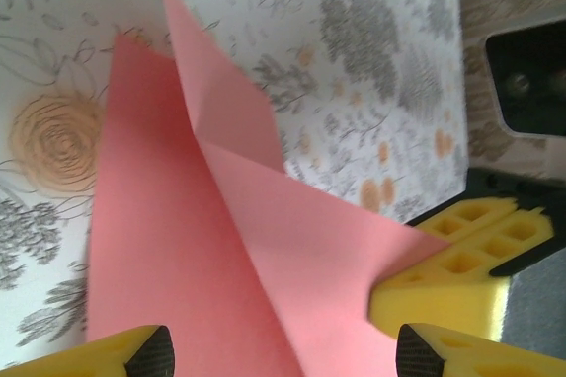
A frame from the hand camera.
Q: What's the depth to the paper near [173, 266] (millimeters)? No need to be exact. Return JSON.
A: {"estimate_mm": 179}
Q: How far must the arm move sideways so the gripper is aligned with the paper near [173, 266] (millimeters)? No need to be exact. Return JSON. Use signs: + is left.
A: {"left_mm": 50}
